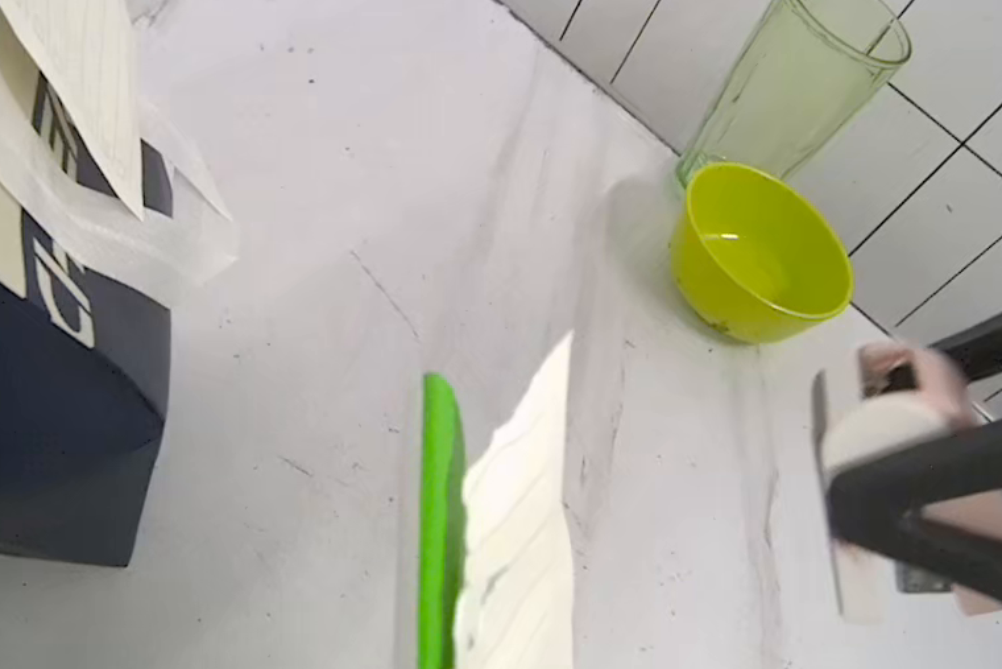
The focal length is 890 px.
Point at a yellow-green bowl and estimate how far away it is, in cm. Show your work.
Position in the image: (777, 244)
Edge pixels: (685, 190), (818, 322)
Apparent size = √((818 − 685)² + (322 − 190)²) = 187 px
Actual size ≈ 10.9 cm
Distance from the camera = focal length × actual size ÷ apparent size = 890 × 10.9 ÷ 187 = 51.9 cm
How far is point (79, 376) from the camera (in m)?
0.234
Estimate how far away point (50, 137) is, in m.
0.224
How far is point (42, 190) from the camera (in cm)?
21.2
